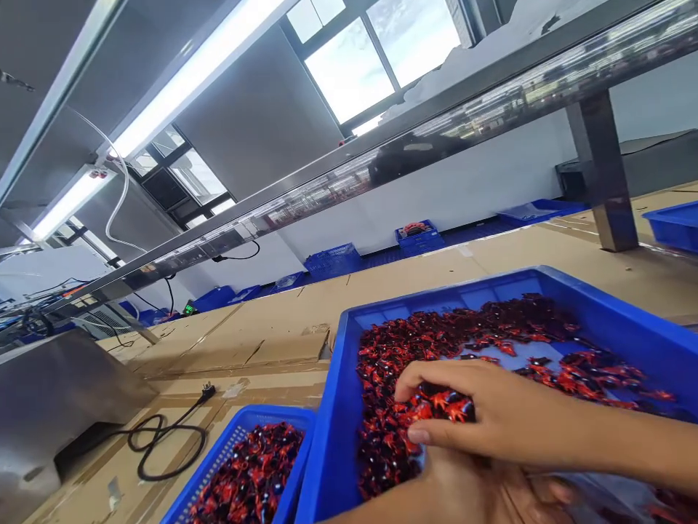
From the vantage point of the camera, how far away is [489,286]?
1.694 ft

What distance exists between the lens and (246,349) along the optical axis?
796 millimetres

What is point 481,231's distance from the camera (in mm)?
3360

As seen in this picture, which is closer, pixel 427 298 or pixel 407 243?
pixel 427 298

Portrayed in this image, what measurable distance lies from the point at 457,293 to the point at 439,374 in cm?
35.2

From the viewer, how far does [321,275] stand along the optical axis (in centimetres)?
298.5

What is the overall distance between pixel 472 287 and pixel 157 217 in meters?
4.841

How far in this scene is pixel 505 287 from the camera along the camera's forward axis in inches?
20.40

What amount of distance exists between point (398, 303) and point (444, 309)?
4.02 inches

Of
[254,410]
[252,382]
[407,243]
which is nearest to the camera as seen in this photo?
[254,410]

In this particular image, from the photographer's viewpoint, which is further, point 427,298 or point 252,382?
point 252,382

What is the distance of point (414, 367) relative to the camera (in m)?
0.225

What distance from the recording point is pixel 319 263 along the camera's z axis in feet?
10.257

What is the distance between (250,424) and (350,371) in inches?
9.19

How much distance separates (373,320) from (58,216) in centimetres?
173.4

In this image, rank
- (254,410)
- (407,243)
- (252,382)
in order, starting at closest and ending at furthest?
(254,410) < (252,382) < (407,243)

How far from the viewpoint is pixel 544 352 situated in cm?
43.3

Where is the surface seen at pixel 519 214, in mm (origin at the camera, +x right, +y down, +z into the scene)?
(2088, -786, 3229)

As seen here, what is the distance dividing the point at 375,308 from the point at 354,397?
24.8 cm

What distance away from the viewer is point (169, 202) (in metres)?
3.265

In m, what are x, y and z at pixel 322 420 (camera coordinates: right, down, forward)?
(-0.038, 0.295, 0.314)

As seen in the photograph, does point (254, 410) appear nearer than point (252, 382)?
Yes

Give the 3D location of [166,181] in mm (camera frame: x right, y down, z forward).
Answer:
(-2650, -1555, 2897)
